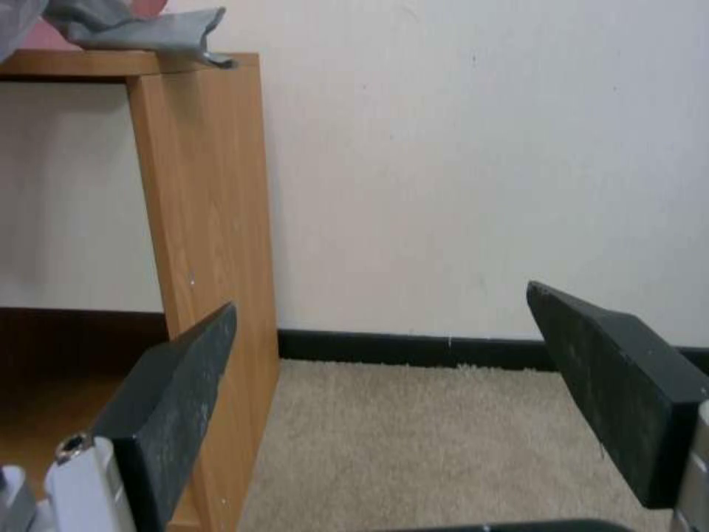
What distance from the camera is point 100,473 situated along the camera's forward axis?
0.216ft

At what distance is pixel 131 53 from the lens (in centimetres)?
27.4

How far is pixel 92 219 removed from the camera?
12.63 inches

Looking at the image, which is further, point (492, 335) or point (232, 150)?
point (492, 335)

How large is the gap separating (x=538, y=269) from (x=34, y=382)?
934 mm

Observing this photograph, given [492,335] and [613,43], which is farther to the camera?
[492,335]

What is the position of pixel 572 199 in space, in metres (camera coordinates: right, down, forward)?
(0.429, -0.100, 0.691)

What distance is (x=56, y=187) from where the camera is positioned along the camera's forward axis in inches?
12.24

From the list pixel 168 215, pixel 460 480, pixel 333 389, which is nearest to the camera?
pixel 168 215

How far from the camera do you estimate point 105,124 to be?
0.949 feet

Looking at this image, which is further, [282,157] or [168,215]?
[282,157]

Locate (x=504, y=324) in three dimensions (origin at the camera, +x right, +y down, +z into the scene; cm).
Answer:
(33.3, 9.5, 78.7)

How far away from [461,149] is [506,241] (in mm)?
176

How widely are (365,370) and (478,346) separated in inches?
10.19

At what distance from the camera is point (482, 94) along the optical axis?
0.629 m

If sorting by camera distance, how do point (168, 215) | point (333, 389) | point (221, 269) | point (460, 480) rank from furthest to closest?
point (333, 389) → point (460, 480) → point (221, 269) → point (168, 215)

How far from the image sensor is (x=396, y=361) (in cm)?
79.6

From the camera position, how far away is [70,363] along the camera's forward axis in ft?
2.027

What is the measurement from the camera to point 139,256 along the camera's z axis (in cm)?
33.2

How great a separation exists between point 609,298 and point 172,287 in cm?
84.3

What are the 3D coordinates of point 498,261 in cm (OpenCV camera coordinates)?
(30.1, -0.9, 73.6)

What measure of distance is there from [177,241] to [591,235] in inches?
29.60

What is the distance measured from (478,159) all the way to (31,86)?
624mm
